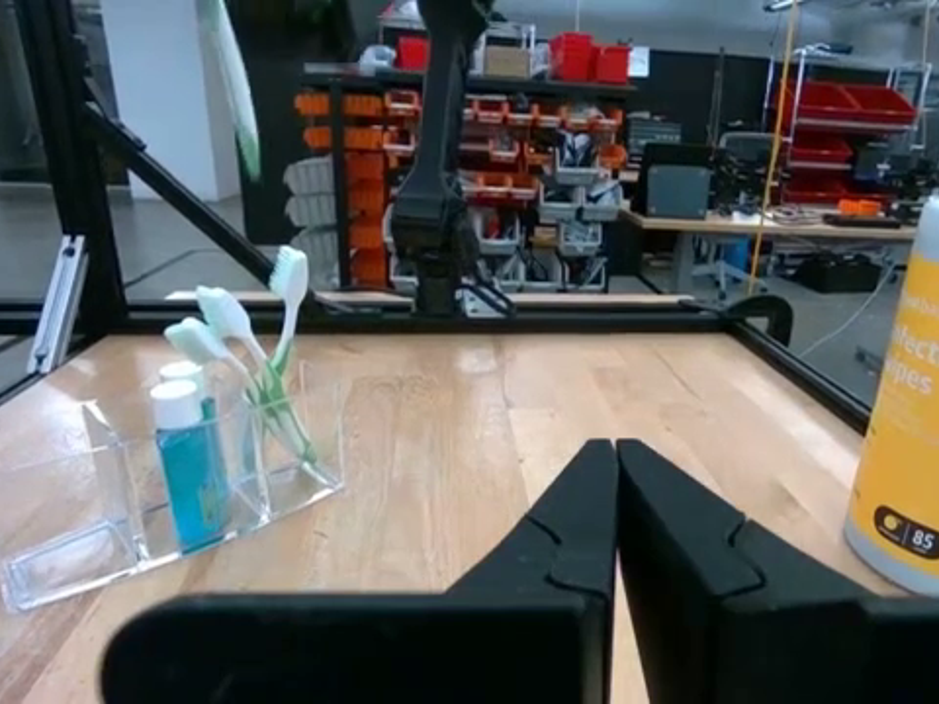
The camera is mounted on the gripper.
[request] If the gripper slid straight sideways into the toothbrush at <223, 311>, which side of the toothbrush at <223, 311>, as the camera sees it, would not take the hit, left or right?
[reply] left
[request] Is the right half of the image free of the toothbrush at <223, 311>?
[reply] yes
